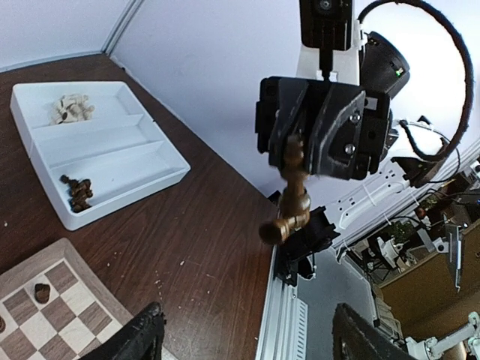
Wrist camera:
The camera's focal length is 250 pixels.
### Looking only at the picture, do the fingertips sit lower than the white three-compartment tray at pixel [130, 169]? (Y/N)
Y.

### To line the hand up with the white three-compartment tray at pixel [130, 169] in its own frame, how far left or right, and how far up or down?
To line the gripper up with the white three-compartment tray at pixel [130, 169] in its own frame, it should move 21.5 cm to the left and 5.8 cm down.

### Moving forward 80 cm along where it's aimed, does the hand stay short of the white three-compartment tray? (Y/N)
N

